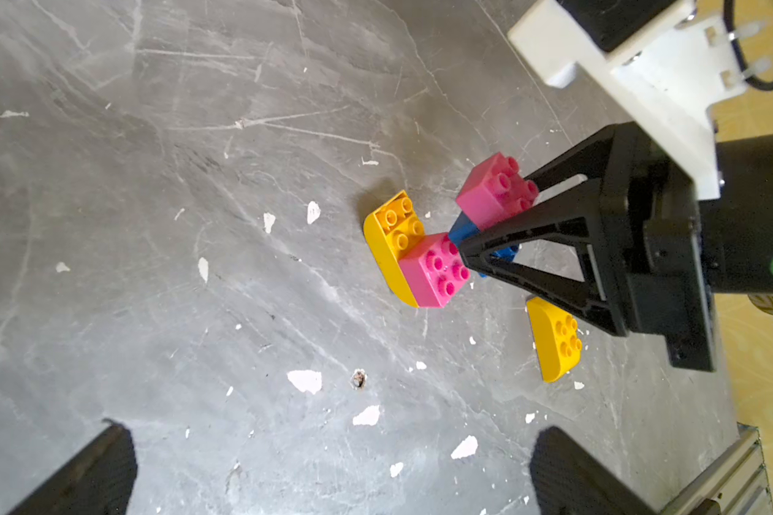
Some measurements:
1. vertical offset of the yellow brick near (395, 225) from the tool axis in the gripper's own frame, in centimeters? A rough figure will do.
Go 3 cm down.
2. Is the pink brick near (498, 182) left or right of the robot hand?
It's right for the pink brick near (498, 182).
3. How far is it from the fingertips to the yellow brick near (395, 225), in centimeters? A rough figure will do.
roughly 17 cm
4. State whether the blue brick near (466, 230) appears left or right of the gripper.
Right, that's it.
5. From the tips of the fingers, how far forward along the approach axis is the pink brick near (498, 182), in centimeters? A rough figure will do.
13 cm forward.
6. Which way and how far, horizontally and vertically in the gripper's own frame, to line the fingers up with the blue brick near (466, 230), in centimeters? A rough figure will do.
Go 8 cm right and 2 cm down.
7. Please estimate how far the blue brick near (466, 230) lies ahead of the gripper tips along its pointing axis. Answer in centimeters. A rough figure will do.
Estimated 14 cm.
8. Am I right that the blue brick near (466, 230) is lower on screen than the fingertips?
No.
